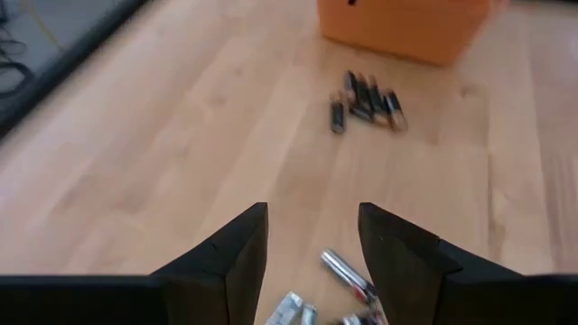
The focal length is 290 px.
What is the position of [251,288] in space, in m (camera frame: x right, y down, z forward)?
(-0.011, 0.034, 0.082)

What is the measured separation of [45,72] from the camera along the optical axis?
0.35 m

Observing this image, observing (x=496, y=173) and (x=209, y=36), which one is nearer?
(x=496, y=173)

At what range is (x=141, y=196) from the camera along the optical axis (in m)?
0.27

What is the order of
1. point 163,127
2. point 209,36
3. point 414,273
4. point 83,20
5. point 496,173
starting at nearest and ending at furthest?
1. point 414,273
2. point 496,173
3. point 163,127
4. point 209,36
5. point 83,20

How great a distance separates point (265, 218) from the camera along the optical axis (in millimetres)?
97

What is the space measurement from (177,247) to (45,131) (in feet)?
0.72

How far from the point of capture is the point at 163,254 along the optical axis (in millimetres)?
244

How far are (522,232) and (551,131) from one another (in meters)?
0.13

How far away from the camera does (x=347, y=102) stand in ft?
1.06

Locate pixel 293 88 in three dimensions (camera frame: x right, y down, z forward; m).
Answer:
(0.003, -0.090, 0.340)

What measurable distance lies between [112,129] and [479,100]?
0.40 meters

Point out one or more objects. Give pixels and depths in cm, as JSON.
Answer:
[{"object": "silvery batteries", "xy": [343, 274], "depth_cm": 22.8}]

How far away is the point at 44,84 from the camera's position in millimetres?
343

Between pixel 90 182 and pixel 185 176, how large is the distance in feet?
0.31

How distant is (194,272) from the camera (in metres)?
0.06

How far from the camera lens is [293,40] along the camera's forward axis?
38.7 cm

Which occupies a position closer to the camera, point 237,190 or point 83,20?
point 237,190
